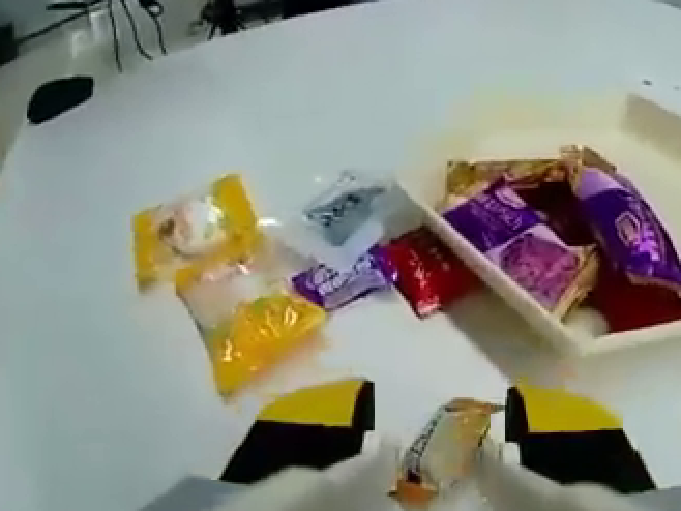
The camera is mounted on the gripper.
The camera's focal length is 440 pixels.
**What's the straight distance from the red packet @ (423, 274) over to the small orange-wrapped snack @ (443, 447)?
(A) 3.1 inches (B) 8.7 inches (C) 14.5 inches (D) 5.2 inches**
(A)

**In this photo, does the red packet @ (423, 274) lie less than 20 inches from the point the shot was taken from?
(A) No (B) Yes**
(B)

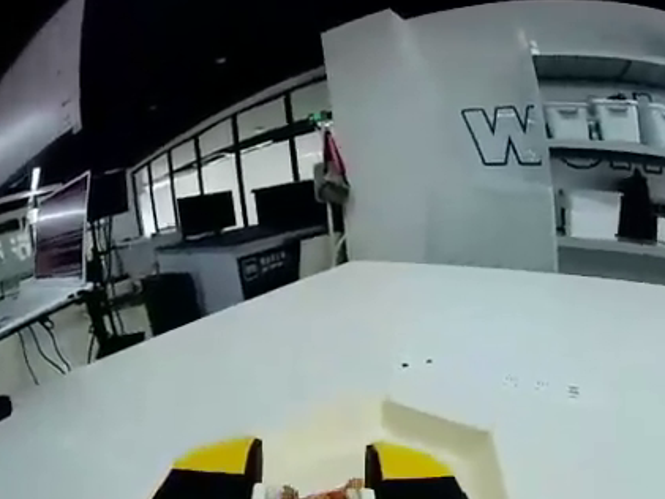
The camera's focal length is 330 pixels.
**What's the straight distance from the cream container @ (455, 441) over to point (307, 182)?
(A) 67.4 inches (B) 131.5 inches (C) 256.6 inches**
(B)

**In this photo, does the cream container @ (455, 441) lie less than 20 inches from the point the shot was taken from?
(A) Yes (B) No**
(A)

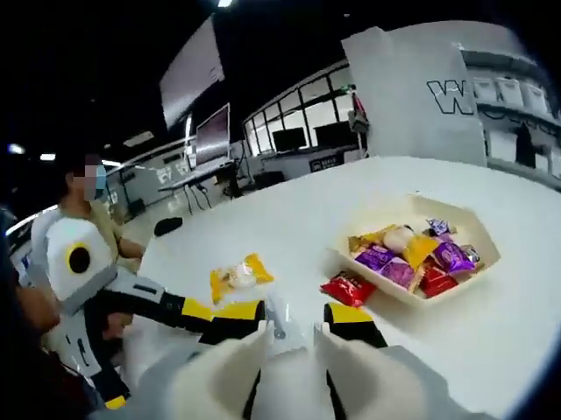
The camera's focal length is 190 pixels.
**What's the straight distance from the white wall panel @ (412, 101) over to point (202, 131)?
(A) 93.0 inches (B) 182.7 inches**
(A)

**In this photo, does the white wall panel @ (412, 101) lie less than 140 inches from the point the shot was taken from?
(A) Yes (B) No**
(A)

